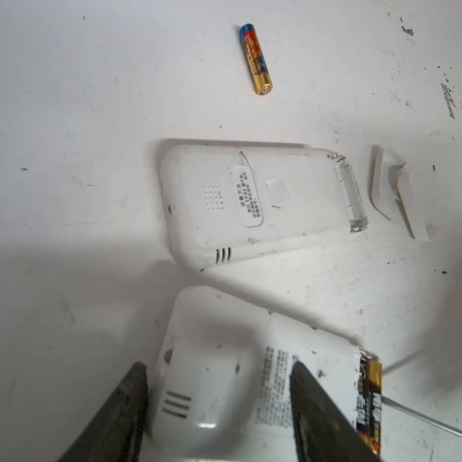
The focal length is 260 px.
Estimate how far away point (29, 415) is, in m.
0.09
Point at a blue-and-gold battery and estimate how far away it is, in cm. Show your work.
Location: (248, 39)
Opposite edges: (244, 25), (266, 94)
Apparent span = √((266 − 244)² + (94 − 25)²) = 72 px
Physical span ≈ 4.4 cm
Depth = focal length × physical span ÷ apparent span = 260 × 4.4 ÷ 72 = 15.9 cm
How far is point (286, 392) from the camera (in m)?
0.11
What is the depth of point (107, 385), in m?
0.10
